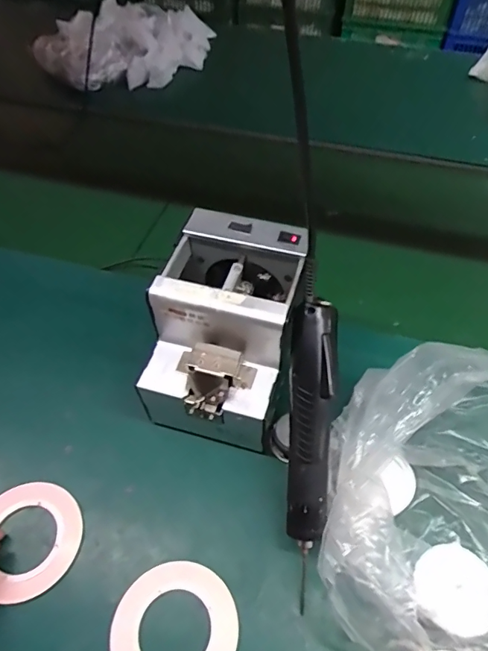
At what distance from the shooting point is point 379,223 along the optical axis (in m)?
0.75

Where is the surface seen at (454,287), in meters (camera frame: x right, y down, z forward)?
(0.281, -0.049, 0.595)

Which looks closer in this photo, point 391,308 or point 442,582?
point 442,582

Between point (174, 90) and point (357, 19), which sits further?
point (357, 19)

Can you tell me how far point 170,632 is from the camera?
355 mm

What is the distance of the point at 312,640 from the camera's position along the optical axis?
0.35 metres

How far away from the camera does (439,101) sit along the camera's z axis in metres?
0.94

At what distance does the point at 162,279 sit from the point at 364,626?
0.32m

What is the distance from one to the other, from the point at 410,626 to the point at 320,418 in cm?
16.4

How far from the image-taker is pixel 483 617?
1.136 feet

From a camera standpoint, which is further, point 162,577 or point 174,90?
point 174,90

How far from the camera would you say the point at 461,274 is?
1.992 feet

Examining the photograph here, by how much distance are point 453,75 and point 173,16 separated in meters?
0.60

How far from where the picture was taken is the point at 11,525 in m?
0.41

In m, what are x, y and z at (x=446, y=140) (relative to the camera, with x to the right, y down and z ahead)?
(0.370, -0.334, 0.833)

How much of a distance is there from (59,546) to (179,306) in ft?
0.80

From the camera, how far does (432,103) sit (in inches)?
37.36

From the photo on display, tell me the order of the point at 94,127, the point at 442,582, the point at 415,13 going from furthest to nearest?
the point at 415,13 → the point at 94,127 → the point at 442,582

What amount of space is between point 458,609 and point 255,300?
0.31m

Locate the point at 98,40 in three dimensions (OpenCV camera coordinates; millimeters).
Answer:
(-280, -545, 909)

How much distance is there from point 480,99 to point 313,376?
81.1 centimetres

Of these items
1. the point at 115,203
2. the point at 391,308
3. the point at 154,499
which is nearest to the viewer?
the point at 154,499

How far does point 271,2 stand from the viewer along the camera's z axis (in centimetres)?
196.0
